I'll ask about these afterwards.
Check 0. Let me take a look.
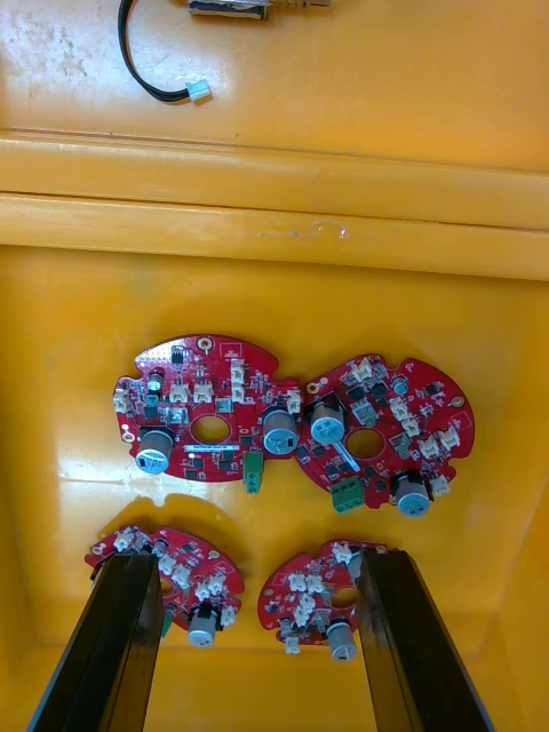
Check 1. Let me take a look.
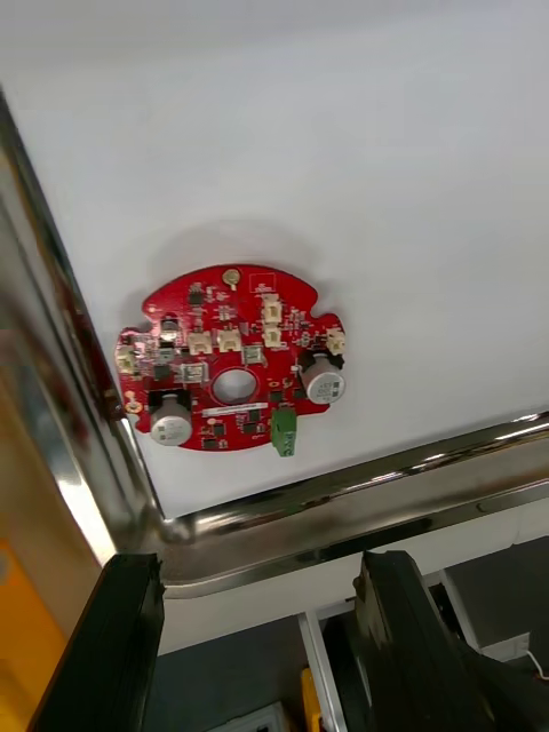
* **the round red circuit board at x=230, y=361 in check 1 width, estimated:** 0.091 m
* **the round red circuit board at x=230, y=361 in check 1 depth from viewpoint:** 0.183 m
